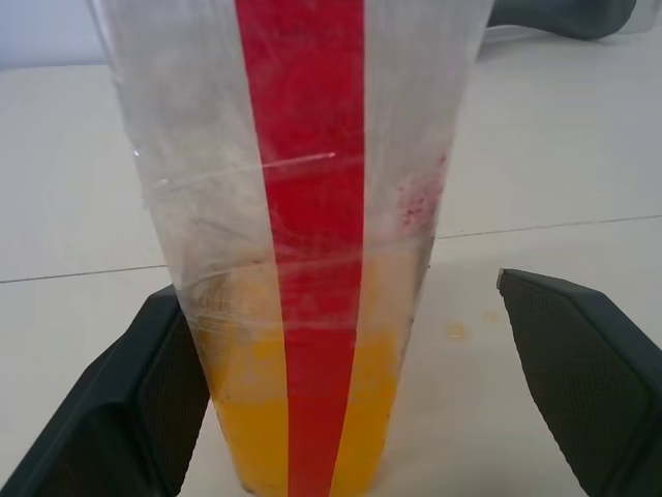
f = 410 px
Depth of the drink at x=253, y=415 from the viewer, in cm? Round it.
Around 7 cm.
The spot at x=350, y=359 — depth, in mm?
Depth: 66 mm.
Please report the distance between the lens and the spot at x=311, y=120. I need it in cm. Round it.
5 cm.
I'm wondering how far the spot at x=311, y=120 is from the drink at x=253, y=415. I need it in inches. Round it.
Looks like 2 in.
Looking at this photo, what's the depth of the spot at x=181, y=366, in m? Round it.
Estimated at 0.07 m.
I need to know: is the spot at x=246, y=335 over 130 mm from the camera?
No
